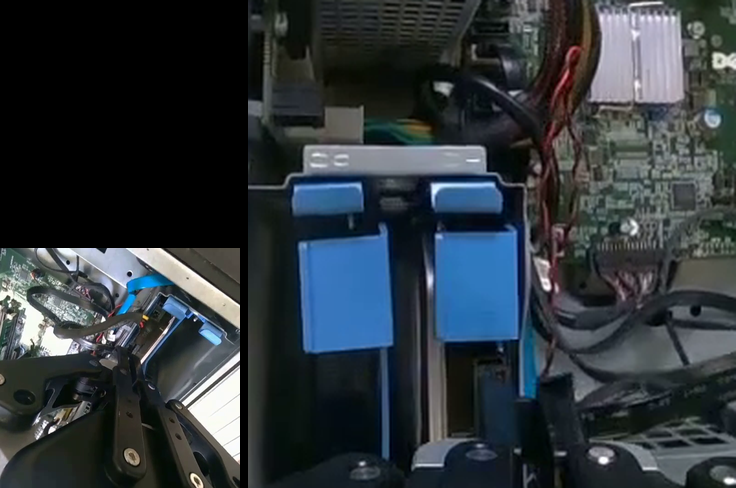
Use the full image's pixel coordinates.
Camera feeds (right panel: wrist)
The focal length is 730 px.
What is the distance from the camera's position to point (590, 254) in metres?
0.321

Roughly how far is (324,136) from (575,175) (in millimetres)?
137

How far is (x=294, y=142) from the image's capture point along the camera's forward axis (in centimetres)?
19.7

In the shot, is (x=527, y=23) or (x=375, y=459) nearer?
(x=375, y=459)

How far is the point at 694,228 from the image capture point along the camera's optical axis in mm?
334

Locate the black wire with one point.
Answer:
(704,380)

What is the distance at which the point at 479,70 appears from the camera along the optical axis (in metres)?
0.307

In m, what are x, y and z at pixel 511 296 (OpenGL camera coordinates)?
(0.005, -0.012, -0.179)

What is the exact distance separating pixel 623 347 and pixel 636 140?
0.310ft

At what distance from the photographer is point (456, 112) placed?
0.288m

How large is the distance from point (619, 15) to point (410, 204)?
0.180 metres

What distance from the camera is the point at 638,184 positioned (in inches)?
12.94

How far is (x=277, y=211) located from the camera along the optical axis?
17.2 centimetres

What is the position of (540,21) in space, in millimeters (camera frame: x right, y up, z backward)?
(21, 98, -315)

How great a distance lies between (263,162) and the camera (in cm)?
18.0

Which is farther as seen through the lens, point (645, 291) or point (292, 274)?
point (645, 291)

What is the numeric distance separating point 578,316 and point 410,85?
0.122 metres

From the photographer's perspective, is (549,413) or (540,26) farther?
(540,26)
